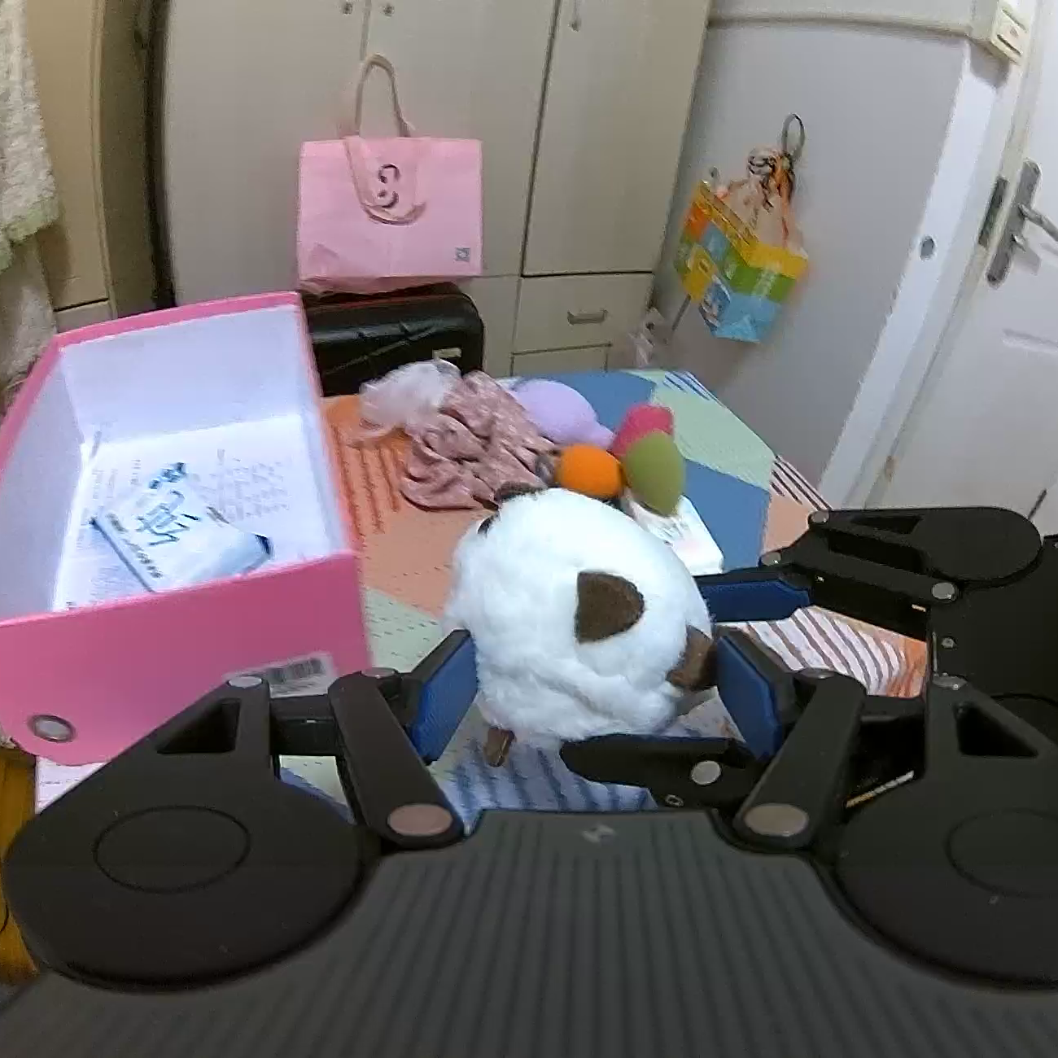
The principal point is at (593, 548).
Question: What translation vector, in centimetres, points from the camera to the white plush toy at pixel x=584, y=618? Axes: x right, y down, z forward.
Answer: (-0.2, 2.8, 14.7)

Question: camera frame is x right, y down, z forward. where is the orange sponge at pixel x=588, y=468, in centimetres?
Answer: (-0.3, -2.4, 41.8)

